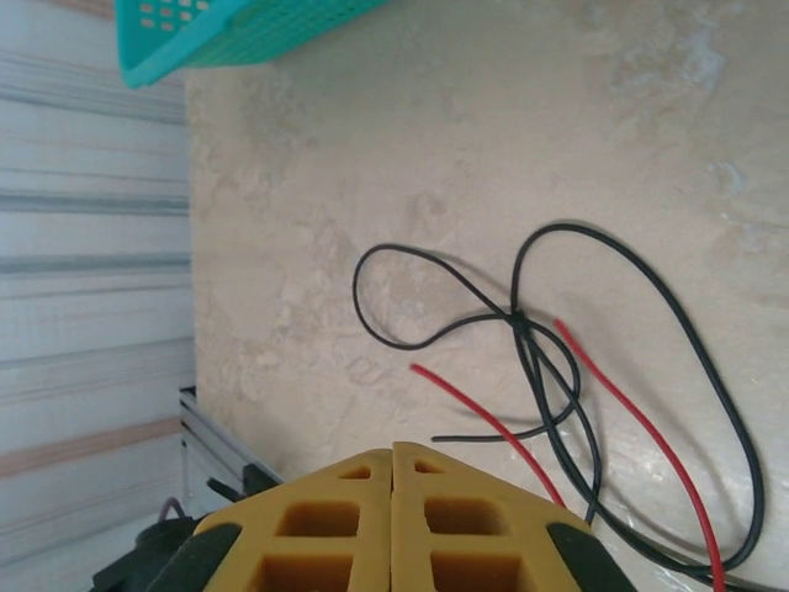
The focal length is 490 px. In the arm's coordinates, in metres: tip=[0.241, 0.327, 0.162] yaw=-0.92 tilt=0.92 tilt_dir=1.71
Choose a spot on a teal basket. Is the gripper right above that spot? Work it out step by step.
Teal basket: at (215, 24)
Where the gripper would land: (680, 362)
Gap right in the image ~ -0.179 m
Gap up in the image ~ 0.159 m
Image right, in the arm's axes = (cos(yaw), sin(yaw)) = (cos(-0.92), sin(-0.92)) = (0.606, -0.796)
Image up, in the arm's axes = (-sin(yaw), cos(yaw)) = (0.796, 0.606)
Move = gap right * image right + gap up * image up = -0.179 * (0.606, -0.796) + 0.159 * (0.796, 0.606) = (0.018, 0.239) m
New position = tip + move = (0.241, 0.327) + (0.018, 0.239) = (0.259, 0.566) m
Distance to move = sqrt(0.018**2 + 0.239**2) = 0.240 m
Lined up (within 0.02 m)? 0.240 >= 0.02, so no
